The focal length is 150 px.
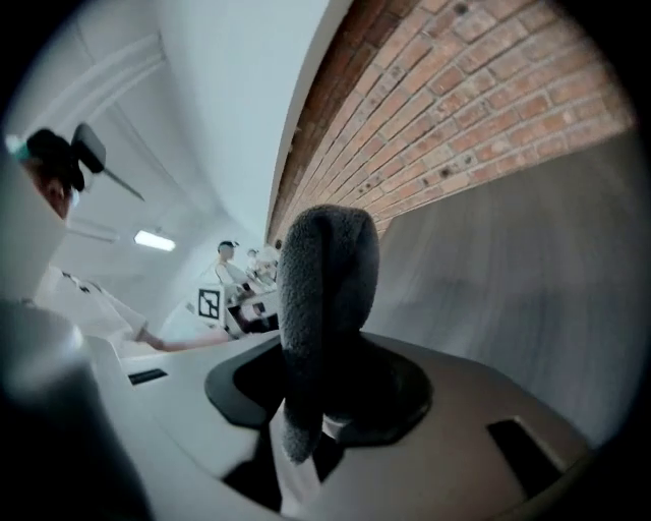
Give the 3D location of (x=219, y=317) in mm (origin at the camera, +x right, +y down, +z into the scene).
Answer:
(-167, 97, 212)

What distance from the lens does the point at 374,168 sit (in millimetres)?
627

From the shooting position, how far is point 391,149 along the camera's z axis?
19.98 inches

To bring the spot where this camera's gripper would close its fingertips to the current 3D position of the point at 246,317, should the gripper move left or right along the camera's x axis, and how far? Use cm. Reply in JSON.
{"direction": "left", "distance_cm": 12.0}

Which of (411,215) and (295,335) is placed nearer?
(295,335)

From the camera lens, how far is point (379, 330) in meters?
0.35

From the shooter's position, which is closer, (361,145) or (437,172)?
(437,172)

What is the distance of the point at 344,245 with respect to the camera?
80 millimetres

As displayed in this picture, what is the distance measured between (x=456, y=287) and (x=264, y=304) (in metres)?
0.38

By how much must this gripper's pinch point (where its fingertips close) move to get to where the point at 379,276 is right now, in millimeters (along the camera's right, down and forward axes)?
(207, 12, 413)

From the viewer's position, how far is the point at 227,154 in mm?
1088

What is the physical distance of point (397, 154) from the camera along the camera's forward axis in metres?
0.51

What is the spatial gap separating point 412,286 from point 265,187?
1.24m

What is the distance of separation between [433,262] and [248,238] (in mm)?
4025

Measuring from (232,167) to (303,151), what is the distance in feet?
3.01

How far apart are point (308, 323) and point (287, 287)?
0.067ft

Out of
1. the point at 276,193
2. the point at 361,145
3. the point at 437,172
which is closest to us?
the point at 437,172

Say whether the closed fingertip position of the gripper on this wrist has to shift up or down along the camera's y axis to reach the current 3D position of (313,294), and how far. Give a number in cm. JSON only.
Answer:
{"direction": "up", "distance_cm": 3.5}

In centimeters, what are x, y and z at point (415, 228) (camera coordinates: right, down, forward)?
(36.0, -11.5, 54.2)

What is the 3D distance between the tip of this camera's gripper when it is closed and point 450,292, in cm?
32.9

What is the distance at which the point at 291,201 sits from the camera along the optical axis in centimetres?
138.1

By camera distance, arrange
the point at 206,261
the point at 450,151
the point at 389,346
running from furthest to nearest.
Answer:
the point at 206,261
the point at 450,151
the point at 389,346

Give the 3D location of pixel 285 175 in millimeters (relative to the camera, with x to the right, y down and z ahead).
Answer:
(-292, -639, 1096)

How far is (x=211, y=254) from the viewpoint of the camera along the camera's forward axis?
3.40 meters

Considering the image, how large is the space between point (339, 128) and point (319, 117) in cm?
11.0

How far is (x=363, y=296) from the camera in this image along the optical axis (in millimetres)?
84

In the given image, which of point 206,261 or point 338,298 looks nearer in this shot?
point 338,298
